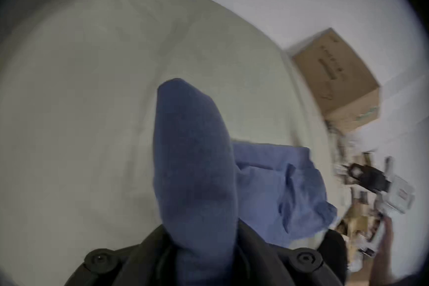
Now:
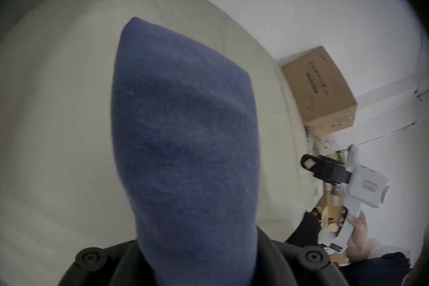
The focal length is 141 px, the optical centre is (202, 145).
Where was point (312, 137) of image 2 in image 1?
[335, 132]
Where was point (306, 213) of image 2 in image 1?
[328, 231]
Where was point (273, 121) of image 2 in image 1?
[268, 102]
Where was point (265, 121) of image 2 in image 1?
[251, 98]
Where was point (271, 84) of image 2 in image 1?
[270, 65]
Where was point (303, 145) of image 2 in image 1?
[324, 141]
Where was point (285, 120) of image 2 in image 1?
[293, 106]
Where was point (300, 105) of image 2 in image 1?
[318, 96]
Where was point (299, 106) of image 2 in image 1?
[316, 97]
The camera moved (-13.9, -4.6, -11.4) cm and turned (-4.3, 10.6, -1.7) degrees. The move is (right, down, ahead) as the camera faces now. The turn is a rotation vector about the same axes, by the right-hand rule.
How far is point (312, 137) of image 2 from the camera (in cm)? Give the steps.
Match in image 1: (335, 132)
Lens distortion: too large to triangulate
Estimated depth ≈ 83.5 cm
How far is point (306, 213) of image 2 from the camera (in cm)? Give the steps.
Match in image 1: (328, 231)
Lens distortion: too large to triangulate
Estimated depth ≈ 51.4 cm
